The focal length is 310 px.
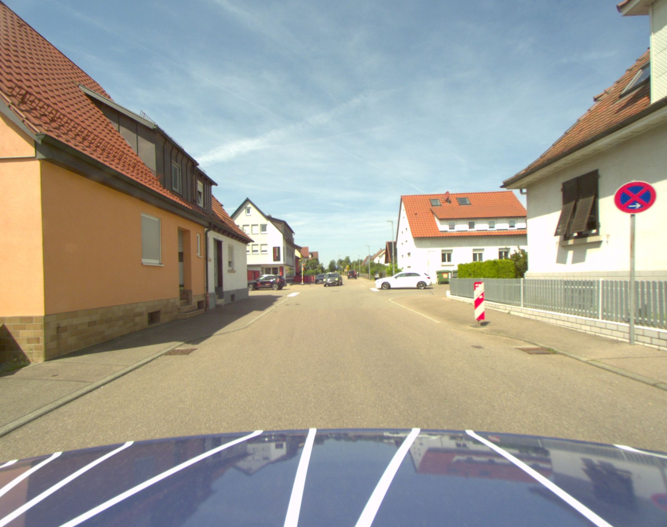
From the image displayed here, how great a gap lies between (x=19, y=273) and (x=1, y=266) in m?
0.34

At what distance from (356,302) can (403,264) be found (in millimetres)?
20900

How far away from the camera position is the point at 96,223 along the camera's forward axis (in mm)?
6461

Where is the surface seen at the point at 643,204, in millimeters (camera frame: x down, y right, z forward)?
(-1044, 5531, 5945)

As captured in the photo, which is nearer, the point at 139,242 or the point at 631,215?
the point at 631,215

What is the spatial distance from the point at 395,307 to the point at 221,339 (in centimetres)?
864

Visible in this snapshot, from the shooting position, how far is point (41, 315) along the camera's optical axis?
16.3ft

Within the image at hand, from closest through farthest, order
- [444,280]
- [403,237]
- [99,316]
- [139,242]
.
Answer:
[99,316]
[139,242]
[444,280]
[403,237]

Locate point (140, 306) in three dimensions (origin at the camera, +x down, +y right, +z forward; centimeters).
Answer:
(118, -525, 789)

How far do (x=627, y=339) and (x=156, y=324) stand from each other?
11.2 metres

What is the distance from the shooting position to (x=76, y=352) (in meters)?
5.67

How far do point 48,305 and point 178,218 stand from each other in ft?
17.6

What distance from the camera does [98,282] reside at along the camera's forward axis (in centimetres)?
643

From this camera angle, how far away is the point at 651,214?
5.91 m

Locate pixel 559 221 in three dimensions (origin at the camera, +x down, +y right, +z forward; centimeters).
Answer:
(-118, 653, 944)

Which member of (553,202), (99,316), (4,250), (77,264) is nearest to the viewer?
(4,250)

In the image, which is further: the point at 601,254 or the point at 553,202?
the point at 553,202

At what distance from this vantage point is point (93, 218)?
6344 mm

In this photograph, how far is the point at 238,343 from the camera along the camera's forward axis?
7274 millimetres

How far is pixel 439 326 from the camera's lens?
9179 mm

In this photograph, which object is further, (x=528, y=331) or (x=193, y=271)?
(x=193, y=271)

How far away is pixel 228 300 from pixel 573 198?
14.1m

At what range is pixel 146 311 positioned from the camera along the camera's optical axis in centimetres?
811
